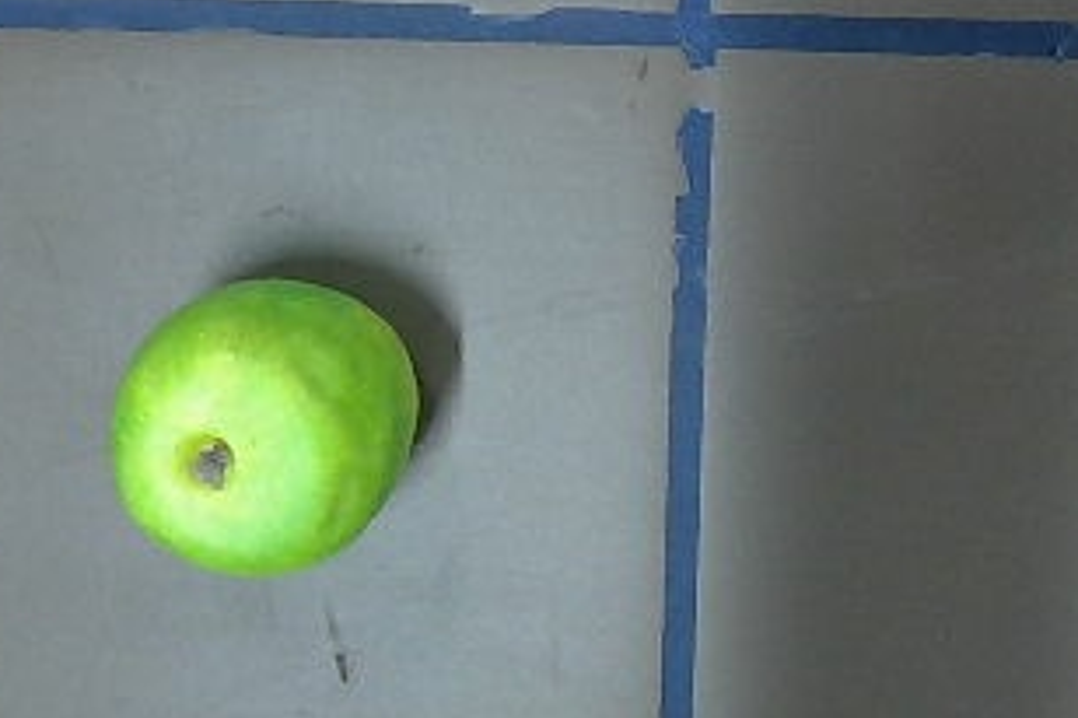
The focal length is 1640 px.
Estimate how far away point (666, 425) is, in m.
0.477
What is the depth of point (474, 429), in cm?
47.9
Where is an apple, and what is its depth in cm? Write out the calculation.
Location: (267, 404)
Opposite edges: (194, 562), (330, 289)
Size in pixels = √((330 − 194)² + (562 − 289)²) = 305 px
True size ≈ 7.8 cm
Depth = focal length × true size / size in pixels = 1640 × 7.8 / 305 = 41.9 cm
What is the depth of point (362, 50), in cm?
45.2
